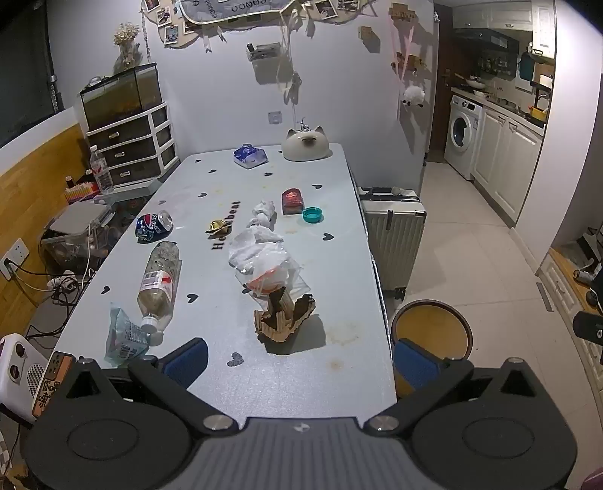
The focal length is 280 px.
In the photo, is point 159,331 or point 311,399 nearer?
point 311,399

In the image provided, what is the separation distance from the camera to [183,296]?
541 mm

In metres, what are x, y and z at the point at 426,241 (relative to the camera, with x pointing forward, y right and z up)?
(1.772, 0.860, 0.231)

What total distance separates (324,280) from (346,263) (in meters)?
0.067

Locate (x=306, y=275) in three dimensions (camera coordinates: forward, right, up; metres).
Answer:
(0.564, 0.011, 0.000)

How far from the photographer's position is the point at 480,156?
2.113 meters

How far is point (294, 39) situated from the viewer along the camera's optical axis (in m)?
0.797

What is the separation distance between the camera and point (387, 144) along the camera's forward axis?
1101 millimetres

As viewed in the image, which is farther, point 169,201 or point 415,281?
point 415,281

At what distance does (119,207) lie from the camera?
3.252 ft

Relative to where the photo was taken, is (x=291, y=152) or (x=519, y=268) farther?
(x=519, y=268)

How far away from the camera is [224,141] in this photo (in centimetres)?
112.5

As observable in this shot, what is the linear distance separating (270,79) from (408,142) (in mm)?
648

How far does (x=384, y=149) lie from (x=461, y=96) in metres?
2.192

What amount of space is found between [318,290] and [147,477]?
19.74 inches

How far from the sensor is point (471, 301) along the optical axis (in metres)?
1.388

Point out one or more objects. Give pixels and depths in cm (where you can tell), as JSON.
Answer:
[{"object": "crumpled tissue", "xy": [262, 215], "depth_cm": 65.1}, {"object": "grey table", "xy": [309, 377], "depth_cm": 40.8}, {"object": "blue tissue pack", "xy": [249, 155], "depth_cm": 93.8}, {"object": "plastic bottle", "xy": [158, 282], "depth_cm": 49.0}, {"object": "gold wrapper", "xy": [218, 226], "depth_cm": 67.3}, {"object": "clear plastic bag", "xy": [263, 264]}]

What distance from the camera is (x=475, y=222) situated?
192.3cm
